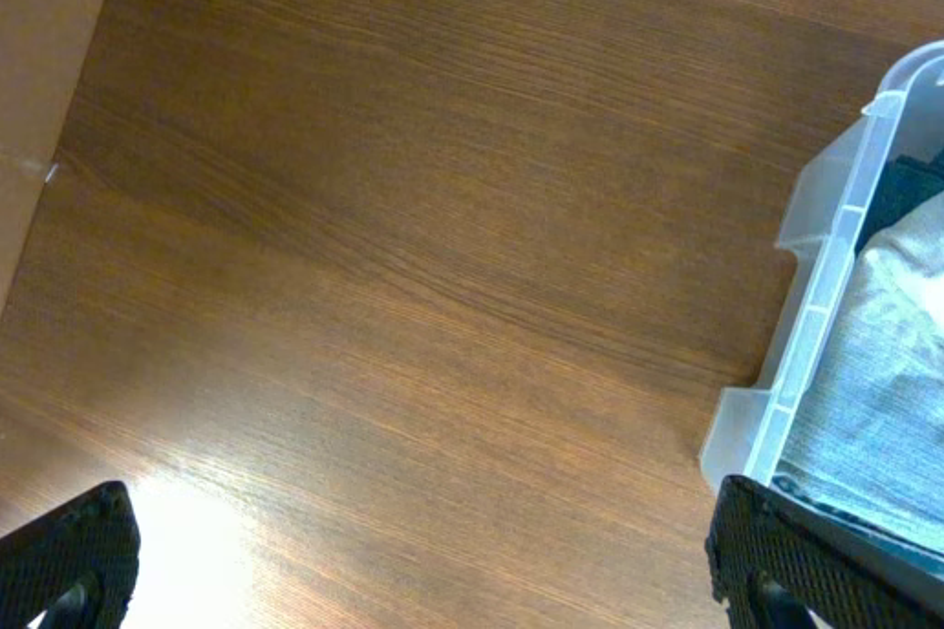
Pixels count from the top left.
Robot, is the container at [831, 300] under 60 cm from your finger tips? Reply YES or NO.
YES
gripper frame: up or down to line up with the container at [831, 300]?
down
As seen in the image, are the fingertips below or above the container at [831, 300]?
below
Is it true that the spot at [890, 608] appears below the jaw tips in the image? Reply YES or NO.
YES
